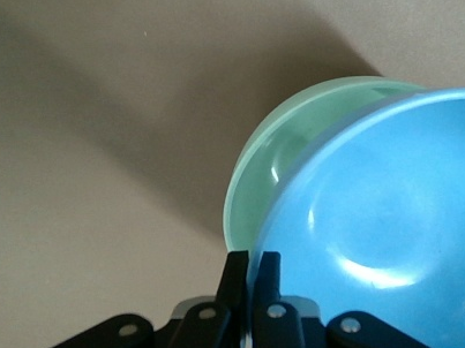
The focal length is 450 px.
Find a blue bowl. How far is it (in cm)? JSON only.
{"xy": [451, 219], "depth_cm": 18.6}
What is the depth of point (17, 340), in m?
0.275
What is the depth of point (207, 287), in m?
0.285
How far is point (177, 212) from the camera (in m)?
0.261
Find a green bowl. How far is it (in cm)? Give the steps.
Location: (276, 163)
Edges: (223, 218), (372, 76)
Size in the image = sqrt((372 - 223)**2 + (218 - 76)**2) = 206 px
Physical size ~ 10.6 cm
Depth = focal length * physical size / size in the image = 450 * 10.6 / 206 = 23.2 cm
